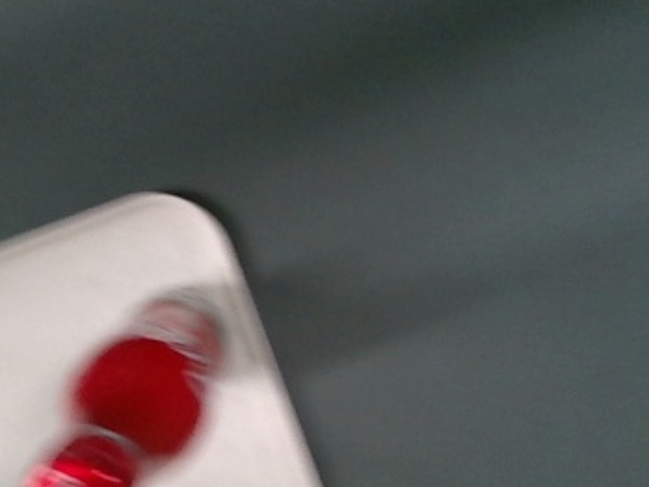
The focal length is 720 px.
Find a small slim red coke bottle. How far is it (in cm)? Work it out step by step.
Location: (138, 391)
Edge pixels: (77, 378), (169, 457)
Size in the image = sqrt((169 - 77)**2 + (457 - 378)**2) = 121 px
Physical size ~ 4.2 cm
Distance from the camera = focal length * physical size / size in the image = 720 * 4.2 / 121 = 25.0 cm
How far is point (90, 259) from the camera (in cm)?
35.0
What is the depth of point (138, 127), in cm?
34.1
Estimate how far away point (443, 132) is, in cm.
34.4
